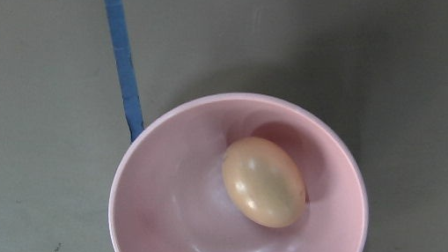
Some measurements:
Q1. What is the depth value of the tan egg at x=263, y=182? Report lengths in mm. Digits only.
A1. 228

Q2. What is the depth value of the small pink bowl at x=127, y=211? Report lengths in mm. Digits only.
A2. 221

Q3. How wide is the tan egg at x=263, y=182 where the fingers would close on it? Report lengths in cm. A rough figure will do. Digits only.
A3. 6

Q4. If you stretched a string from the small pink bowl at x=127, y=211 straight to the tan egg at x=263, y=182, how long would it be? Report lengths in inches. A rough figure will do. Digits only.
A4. 3

